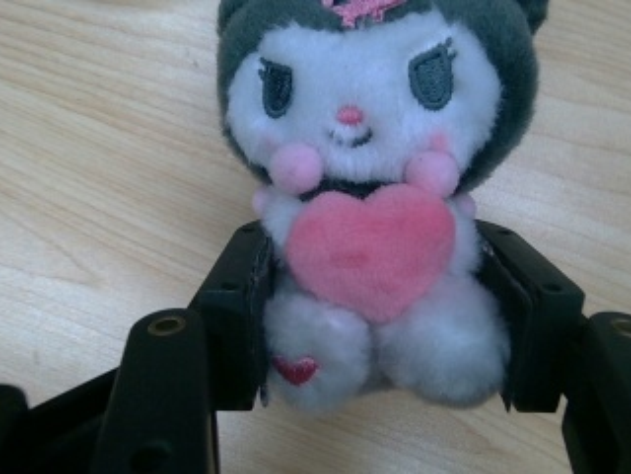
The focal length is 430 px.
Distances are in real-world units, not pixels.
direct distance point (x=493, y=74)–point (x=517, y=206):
89 millimetres
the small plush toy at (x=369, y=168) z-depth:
79 millimetres
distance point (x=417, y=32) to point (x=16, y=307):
143 millimetres
